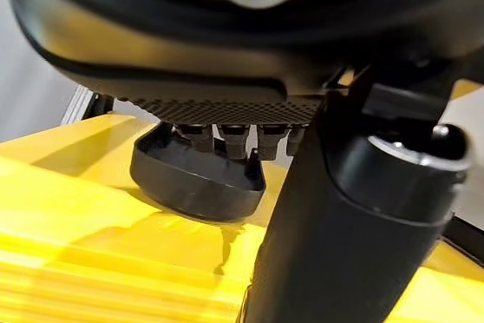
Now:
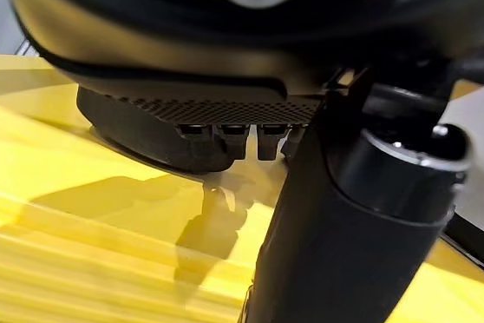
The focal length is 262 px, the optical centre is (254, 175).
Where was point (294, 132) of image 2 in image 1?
on the gripper
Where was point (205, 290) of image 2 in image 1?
hidden
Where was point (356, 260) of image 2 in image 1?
on the gripper
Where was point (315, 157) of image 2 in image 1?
on the gripper
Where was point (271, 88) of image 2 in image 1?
on the gripper
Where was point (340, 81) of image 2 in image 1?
on the gripper
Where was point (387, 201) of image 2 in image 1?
on the gripper
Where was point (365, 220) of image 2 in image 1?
on the gripper
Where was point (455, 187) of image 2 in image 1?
on the gripper
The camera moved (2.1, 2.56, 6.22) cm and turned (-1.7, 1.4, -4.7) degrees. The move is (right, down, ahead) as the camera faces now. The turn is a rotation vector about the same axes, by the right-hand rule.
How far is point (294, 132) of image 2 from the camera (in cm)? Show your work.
Match in image 1: it moves with the camera, so can't triangulate
Depth by eye ≈ 15.6 cm
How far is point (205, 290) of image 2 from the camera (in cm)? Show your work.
Match in image 1: hidden, so can't triangulate
Depth by eye ≈ 13.9 cm
